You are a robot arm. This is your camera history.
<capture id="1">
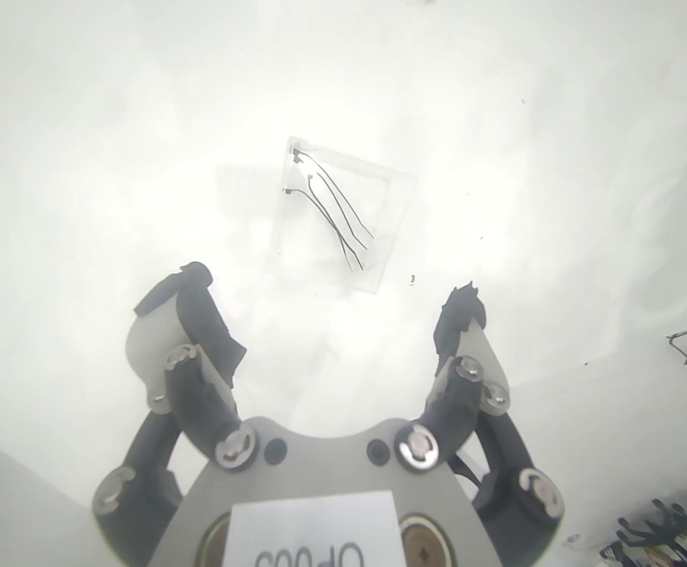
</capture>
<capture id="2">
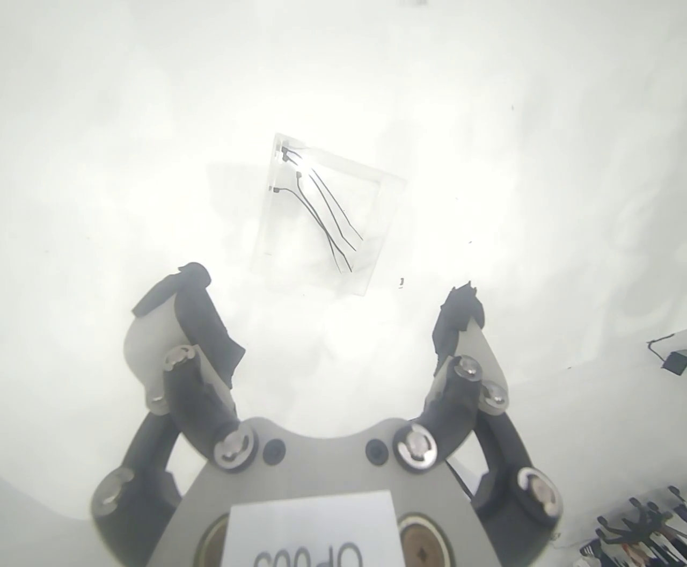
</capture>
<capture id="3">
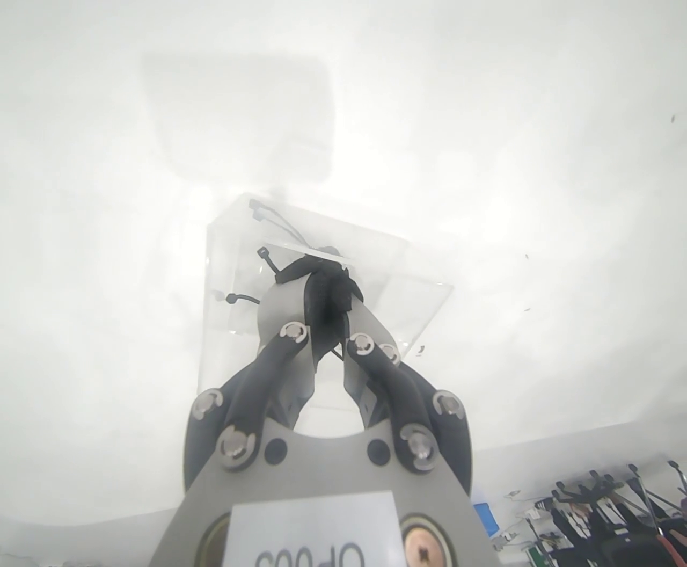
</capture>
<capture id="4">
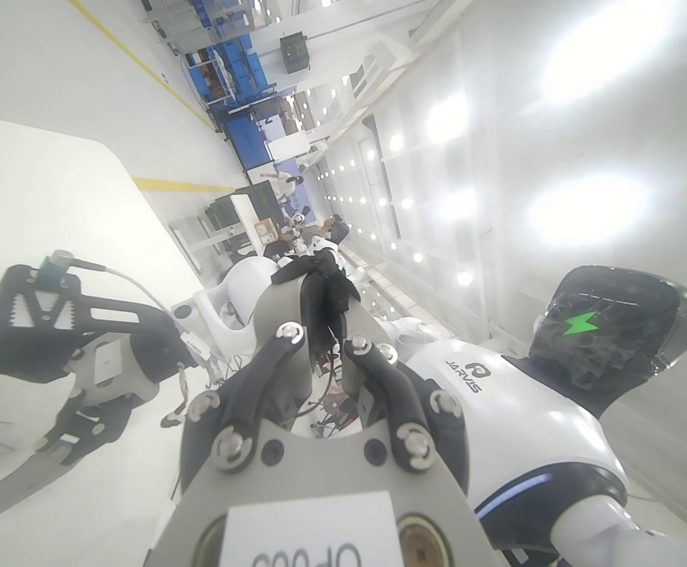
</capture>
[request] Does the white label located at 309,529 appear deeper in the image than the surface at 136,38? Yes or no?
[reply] no
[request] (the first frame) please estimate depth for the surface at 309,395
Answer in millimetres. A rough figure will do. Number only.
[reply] 286
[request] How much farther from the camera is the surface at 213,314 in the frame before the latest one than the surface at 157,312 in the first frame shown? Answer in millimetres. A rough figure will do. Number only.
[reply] 56
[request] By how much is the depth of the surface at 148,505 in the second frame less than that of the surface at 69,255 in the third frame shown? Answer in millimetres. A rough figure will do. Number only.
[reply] 58
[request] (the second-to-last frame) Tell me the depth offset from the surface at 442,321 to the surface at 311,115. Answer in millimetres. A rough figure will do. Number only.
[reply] -69
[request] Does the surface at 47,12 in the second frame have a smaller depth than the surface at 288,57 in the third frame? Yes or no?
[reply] no
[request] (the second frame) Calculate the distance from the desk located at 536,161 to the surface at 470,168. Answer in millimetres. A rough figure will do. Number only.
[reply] 65
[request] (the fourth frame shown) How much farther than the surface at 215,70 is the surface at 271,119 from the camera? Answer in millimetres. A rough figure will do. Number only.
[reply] 1088
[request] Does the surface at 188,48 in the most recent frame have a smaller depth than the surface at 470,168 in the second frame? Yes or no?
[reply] no
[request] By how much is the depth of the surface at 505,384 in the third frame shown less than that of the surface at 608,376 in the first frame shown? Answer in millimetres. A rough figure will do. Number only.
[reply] 126
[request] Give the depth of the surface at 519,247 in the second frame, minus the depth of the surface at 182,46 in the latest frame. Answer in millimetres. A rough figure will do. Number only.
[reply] -3820
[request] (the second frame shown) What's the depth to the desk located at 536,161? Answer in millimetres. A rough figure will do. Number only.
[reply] 219
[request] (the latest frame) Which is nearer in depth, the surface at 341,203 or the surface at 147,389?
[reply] surface at 147,389
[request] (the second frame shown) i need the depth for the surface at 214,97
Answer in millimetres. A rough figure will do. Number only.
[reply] 170
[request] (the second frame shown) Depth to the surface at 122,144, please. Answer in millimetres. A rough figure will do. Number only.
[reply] 173
